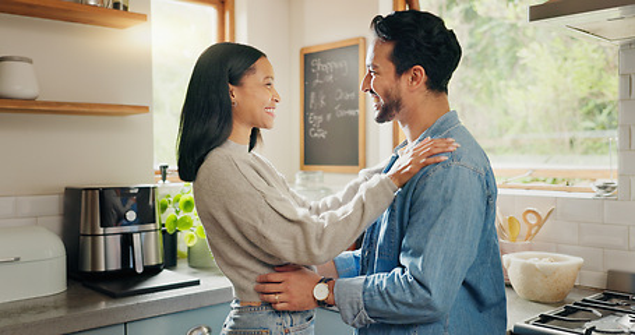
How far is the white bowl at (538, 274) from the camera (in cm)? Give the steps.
Opposite edges: (501, 256), (583, 264)
Physical size parallel to the image plane ≈ 27.9 cm
Size in the image = sqrt((583 - 501)^2 + (264 - 256)^2) = 82 px
Focal length ≈ 590 px
Depth = focal length * physical size / size in the image = 590 * 27.9 / 82 = 200.7 cm
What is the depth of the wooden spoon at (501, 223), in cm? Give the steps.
Opposite edges: (497, 205), (504, 240)
Physical size parallel to the image plane ≈ 14.4 cm
Size in the image = sqrt((504 - 497)^2 + (240 - 205)^2) = 36 px
Depth = focal length * physical size / size in the image = 590 * 14.4 / 36 = 236.0 cm
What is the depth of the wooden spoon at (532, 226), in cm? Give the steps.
Opposite edges: (529, 208), (529, 241)
Physical size parallel to the image plane ≈ 13.1 cm
Size in the image = 241 - 208 = 33 px
Depth = focal length * physical size / size in the image = 590 * 13.1 / 33 = 234.2 cm
